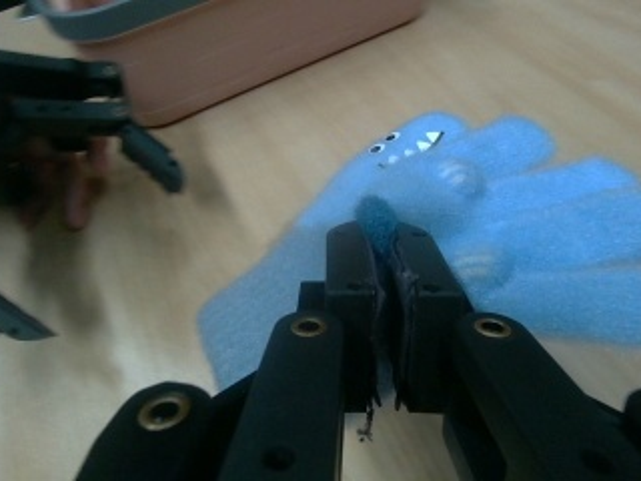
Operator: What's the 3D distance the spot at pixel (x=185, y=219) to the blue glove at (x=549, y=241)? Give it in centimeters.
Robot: 19.9 centimetres.
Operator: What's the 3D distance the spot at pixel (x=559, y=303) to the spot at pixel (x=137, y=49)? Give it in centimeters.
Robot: 26.6 centimetres.
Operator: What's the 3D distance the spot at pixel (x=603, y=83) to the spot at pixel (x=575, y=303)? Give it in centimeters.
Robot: 16.6 centimetres.
